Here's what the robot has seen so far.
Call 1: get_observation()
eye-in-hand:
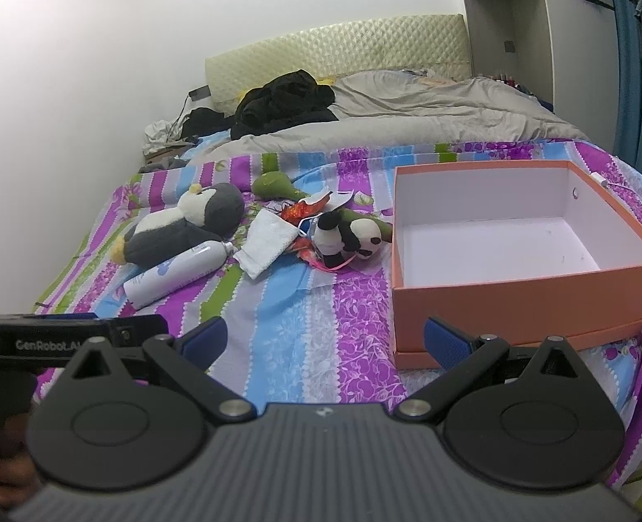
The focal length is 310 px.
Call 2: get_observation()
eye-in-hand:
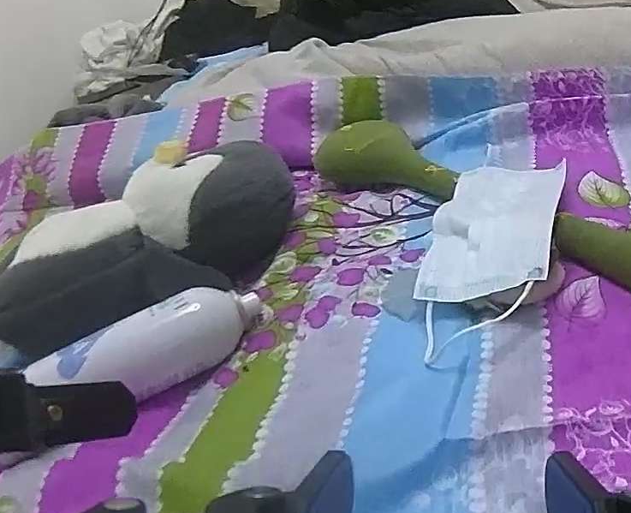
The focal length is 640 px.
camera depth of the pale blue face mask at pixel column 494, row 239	41.6 centimeters
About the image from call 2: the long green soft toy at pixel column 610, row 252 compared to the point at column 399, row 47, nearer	The long green soft toy at pixel column 610, row 252
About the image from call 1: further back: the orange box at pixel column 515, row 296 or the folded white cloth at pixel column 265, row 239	The folded white cloth
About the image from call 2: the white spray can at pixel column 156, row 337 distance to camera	44.2 centimeters
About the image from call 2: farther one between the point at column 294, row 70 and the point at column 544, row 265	The point at column 294, row 70
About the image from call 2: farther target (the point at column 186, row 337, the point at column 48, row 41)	The point at column 48, row 41
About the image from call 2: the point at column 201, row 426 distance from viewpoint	40.5 centimeters
